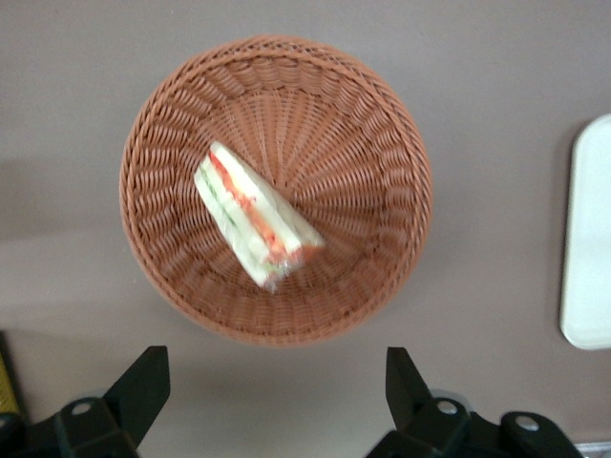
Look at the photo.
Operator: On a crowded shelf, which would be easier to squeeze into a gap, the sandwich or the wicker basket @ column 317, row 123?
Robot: The sandwich.
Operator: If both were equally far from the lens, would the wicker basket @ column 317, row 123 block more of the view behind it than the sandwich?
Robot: Yes.
